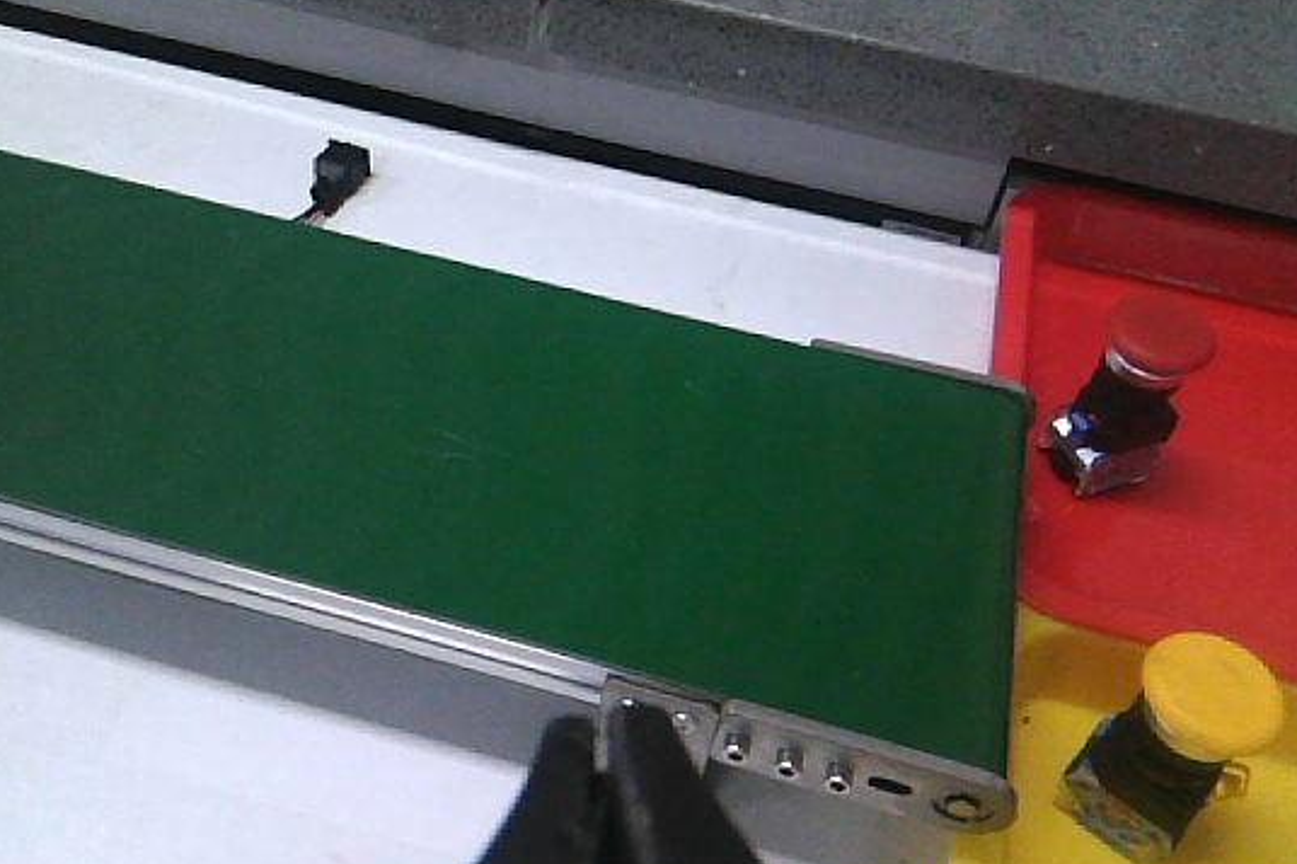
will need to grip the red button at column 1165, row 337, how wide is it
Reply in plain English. A gripper closing on the red button at column 1165, row 337 needs an opening of about 0.036m.
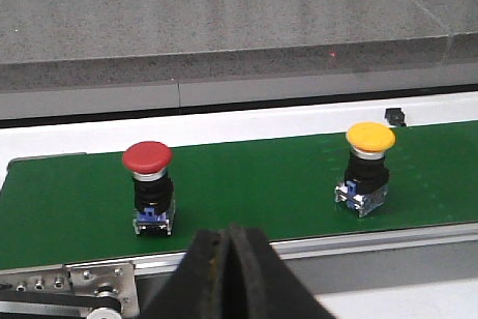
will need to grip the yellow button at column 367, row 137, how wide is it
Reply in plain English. A gripper closing on the yellow button at column 367, row 137 needs an opening of about 0.037m.
